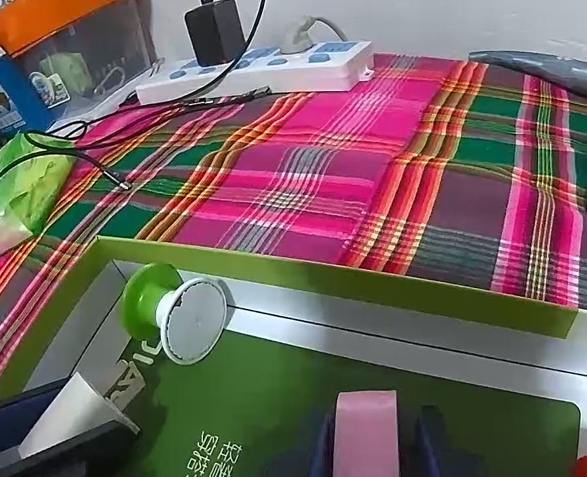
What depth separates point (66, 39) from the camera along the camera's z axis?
45.6cm

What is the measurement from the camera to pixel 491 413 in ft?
0.37

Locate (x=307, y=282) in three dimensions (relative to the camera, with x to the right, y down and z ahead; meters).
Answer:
(0.005, 0.015, 0.141)

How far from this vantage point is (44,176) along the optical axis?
0.31m

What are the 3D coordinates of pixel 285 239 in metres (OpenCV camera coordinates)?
(-0.004, 0.000, 0.200)

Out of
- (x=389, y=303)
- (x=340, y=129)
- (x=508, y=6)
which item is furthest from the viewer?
(x=508, y=6)

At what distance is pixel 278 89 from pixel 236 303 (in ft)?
0.80

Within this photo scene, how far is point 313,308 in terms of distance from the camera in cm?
14.9

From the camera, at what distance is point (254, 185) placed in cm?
24.3

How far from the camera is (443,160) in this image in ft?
0.70

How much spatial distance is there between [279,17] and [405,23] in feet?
0.55

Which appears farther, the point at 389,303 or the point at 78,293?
the point at 78,293

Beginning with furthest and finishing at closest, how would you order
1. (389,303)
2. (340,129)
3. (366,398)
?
(340,129), (389,303), (366,398)

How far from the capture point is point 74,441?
104 mm

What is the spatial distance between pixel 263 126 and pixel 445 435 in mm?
257

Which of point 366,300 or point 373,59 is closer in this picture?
point 366,300

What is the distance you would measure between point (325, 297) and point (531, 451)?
0.286ft

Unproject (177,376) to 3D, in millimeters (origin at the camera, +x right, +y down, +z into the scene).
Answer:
(-48, 53, 154)

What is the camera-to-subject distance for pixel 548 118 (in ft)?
0.83

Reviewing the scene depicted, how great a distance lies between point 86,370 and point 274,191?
5.40 inches

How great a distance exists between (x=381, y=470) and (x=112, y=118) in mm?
471

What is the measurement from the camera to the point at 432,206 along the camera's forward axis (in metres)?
0.20

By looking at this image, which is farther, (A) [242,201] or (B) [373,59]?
(B) [373,59]
